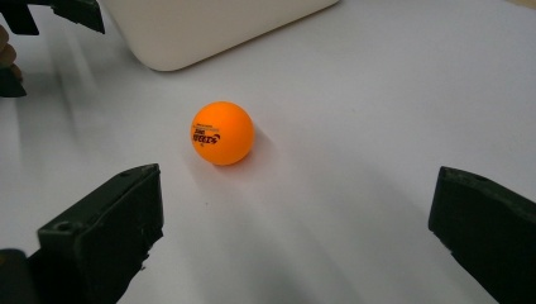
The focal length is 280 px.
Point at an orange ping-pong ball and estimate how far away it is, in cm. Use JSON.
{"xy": [223, 133], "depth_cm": 15.8}
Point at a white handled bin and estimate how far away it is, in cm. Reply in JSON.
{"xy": [215, 24], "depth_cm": 23.7}
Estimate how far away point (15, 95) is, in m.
0.171
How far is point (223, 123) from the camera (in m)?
0.160
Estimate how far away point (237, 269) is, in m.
0.144
